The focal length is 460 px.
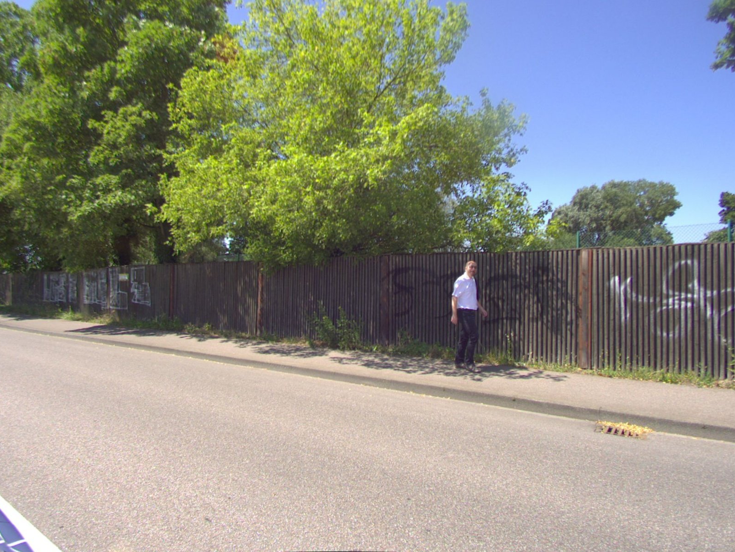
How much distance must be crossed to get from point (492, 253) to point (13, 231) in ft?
62.6

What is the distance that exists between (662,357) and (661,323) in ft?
1.69

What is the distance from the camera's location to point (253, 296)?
12.5 metres

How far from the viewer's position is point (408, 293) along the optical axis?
9.93m

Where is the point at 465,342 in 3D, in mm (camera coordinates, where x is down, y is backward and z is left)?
(1083, -7734, -1615)

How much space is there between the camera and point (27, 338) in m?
13.2

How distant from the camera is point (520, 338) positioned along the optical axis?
8613mm

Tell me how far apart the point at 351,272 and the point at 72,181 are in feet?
32.4

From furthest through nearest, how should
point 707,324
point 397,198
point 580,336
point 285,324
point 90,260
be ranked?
point 90,260 > point 285,324 > point 397,198 > point 580,336 > point 707,324

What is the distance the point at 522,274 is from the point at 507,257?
16.1 inches

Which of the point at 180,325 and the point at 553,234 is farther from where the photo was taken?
the point at 180,325

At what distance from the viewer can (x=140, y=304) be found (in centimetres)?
1544

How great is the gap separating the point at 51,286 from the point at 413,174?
18.9m

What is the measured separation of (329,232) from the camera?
896cm

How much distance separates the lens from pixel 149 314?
1510 centimetres

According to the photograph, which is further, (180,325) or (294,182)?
(180,325)

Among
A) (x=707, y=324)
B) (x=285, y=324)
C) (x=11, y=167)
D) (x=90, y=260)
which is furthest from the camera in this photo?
(x=90, y=260)

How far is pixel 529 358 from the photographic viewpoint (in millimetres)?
8444

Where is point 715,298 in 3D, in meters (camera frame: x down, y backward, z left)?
(0.32, -7.09, -5.16)

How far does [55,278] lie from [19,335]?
6.70 meters

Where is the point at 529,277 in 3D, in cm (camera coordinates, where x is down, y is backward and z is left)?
(2, -856, -295)

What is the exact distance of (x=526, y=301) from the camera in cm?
856

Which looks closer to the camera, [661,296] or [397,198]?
[661,296]
